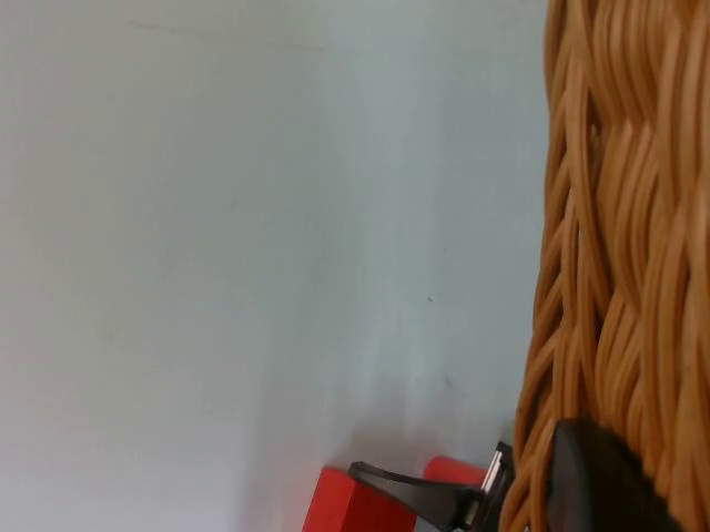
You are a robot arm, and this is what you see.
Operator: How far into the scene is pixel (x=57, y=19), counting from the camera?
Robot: 40 cm.
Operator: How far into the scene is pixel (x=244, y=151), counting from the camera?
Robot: 44 cm.
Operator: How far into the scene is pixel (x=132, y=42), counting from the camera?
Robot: 42 cm.
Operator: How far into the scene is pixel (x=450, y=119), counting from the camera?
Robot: 52 cm.
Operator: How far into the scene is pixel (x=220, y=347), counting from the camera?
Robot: 43 cm.
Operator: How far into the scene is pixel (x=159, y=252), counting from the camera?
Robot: 41 cm.
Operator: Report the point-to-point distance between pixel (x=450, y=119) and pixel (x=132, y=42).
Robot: 23 cm.
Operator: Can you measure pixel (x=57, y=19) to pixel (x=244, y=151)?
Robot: 13 cm.
